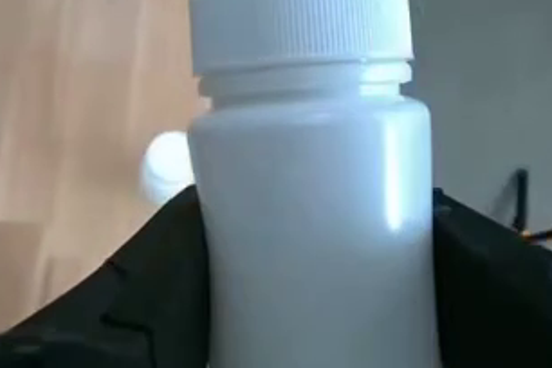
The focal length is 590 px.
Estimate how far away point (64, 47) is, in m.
0.475
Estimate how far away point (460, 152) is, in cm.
155.8
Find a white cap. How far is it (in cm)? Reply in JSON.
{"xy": [320, 11], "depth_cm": 7.7}
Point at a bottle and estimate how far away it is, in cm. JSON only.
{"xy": [312, 134], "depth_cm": 7.5}
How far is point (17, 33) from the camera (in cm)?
47.0
